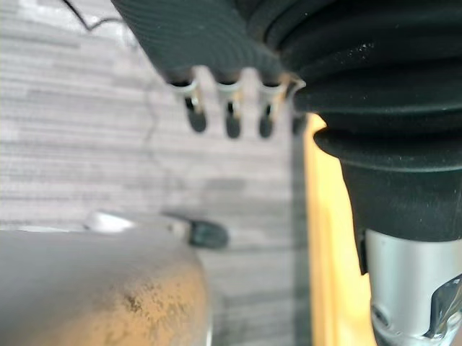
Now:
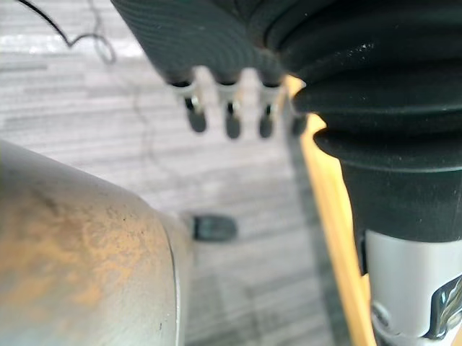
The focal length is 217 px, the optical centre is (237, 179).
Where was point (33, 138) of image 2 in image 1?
[53, 114]
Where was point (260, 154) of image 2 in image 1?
[265, 173]
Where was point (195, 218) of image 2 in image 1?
[192, 223]
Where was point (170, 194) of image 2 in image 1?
[172, 195]
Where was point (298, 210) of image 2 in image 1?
[289, 233]
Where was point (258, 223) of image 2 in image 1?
[249, 238]
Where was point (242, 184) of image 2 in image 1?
[242, 198]
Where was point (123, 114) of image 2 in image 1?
[144, 109]
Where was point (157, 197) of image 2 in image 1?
[160, 194]
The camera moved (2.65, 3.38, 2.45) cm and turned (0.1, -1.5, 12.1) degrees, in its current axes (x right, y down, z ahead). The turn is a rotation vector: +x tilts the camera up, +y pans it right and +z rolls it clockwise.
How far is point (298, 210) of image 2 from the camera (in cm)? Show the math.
In image 1: (289, 233)
Lens distortion: small
Without the rotation = (289, 233) rotated by (-0.1, 1.5, -12.1) degrees = (305, 221)
Parallax in y = 221 - 210 = 11 px
Pixels from centre = 221 - 179 = 42 px
Depth = (focal length × move down - pixels from centre × move ahead) / parallax = (217 × 3.38 - 42 × 2.45) / 11 = (733.46 - 102.9) / 11 = 630.56 / 11 = 57.3 cm
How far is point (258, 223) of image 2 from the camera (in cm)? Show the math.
In image 1: (249, 238)
Lens distortion: small
Without the rotation = (249, 238) rotated by (-0.1, 1.5, -12.1) degrees = (267, 234)
Parallax in y = 234 - 223 = 11 px
Pixels from centre = 234 - 179 = 55 px
Depth = (focal length × move down - pixels from centre × move ahead) / parallax = (217 × 3.38 - 55 × 2.45) / 11 = (733.46 - 134.75) / 11 = 598.71 / 11 = 54.4 cm
